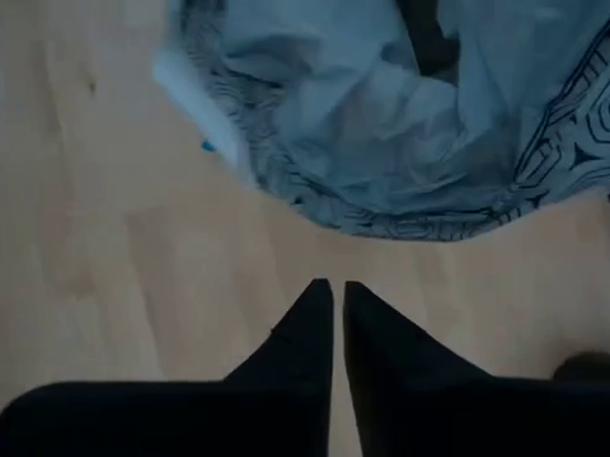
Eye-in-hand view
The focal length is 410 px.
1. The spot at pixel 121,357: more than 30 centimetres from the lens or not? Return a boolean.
true
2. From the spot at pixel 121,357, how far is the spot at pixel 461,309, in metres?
Roughly 0.326 metres in a straight line.
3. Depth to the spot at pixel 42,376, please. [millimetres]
The depth is 369 millimetres.
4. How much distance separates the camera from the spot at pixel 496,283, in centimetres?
Around 40.5 centimetres.
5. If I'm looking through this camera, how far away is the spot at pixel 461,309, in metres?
Maybe 0.400 metres.
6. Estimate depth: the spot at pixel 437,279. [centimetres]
That's 40.1 centimetres.
